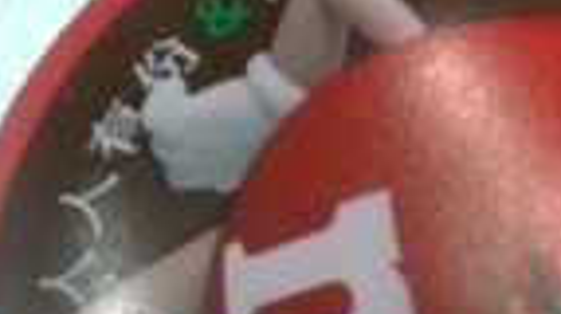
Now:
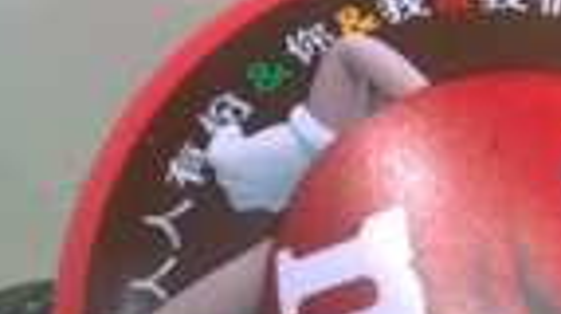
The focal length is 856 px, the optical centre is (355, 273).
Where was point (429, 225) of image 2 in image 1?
moved
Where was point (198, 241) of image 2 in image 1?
moved
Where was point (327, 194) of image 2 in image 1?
moved
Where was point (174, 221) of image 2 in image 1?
moved
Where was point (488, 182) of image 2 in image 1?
moved
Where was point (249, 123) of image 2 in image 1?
moved
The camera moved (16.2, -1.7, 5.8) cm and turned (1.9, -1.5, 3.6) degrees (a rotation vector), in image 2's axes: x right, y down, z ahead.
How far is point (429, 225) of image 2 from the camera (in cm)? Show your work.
In image 1: it moved, so can't triangulate
Depth ≈ 5.9 cm
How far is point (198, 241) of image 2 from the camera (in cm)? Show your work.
In image 1: it moved, so can't triangulate
Depth ≈ 6.0 cm
